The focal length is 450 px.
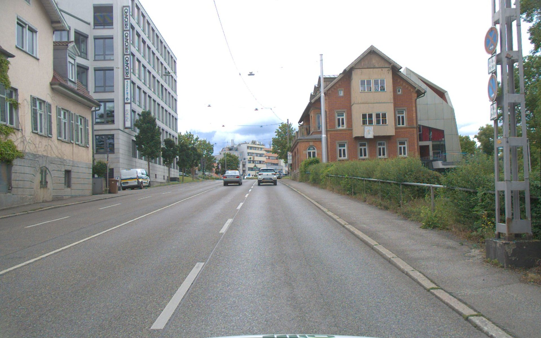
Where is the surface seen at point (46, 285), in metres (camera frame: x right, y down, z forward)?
(-3.07, 1.53, 6.11)

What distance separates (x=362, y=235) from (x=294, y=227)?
2.33 metres

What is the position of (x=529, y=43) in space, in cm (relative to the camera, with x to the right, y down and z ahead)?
(358, -165, 642)

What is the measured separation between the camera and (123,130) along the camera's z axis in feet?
169

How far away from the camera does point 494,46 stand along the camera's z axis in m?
6.72

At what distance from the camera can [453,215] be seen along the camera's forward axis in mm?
10073

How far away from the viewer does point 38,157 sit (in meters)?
23.4

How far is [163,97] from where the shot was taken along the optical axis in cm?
7350

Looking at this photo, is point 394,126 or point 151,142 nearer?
point 394,126

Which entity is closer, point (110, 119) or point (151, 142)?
point (110, 119)

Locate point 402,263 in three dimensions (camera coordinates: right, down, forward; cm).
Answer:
(200, 146, 716)

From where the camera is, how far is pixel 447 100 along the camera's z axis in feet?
200

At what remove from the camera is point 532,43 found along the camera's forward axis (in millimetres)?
6461

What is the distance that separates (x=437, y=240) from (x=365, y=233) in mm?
1722

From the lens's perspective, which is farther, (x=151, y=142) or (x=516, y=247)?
(x=151, y=142)

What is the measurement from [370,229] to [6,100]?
18.2m

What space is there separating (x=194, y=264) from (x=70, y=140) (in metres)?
23.1

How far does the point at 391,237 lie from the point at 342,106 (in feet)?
139

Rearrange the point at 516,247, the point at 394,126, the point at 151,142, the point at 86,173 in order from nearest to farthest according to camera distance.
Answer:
1. the point at 516,247
2. the point at 86,173
3. the point at 394,126
4. the point at 151,142

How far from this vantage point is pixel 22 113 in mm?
21943

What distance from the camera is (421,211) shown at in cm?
1185

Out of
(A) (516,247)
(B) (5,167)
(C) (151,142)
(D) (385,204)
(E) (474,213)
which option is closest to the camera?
(A) (516,247)

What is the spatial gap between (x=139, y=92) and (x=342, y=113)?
88.9 ft
